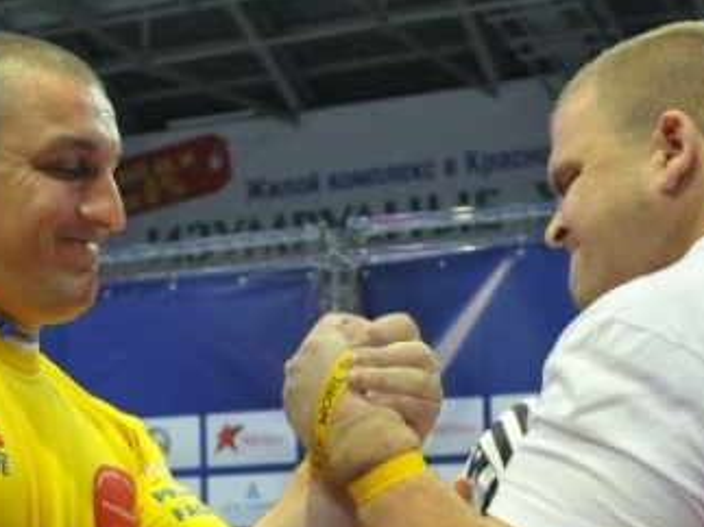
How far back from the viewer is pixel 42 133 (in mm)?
1590

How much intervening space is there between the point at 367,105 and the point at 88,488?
11825 millimetres

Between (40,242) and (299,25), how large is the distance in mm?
11219

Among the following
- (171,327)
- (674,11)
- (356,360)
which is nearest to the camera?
(356,360)

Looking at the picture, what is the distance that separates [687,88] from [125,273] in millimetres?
4671

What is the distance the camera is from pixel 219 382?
17.0ft

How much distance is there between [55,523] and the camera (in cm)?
147

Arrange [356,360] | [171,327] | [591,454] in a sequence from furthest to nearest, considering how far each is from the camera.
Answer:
[171,327]
[356,360]
[591,454]

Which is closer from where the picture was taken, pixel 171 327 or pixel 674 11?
pixel 171 327

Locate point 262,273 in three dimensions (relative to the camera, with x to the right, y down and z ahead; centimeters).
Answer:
(-32, 4, 514)

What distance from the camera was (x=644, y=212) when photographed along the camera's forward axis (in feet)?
4.85

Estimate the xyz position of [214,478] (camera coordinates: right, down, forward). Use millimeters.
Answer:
(-495, 773, 5073)

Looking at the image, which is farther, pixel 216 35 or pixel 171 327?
pixel 216 35

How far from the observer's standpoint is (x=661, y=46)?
152 centimetres

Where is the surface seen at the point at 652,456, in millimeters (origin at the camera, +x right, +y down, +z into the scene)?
(231, 149, 1099)

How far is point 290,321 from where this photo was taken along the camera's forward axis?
5.11 metres

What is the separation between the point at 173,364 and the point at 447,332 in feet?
3.47

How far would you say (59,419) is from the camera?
1.58 m

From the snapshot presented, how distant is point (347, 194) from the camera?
1313 centimetres

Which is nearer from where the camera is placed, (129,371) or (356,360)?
(356,360)

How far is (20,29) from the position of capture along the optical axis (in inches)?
476

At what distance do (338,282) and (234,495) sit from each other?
85 cm

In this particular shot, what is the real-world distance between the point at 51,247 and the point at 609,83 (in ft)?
2.06
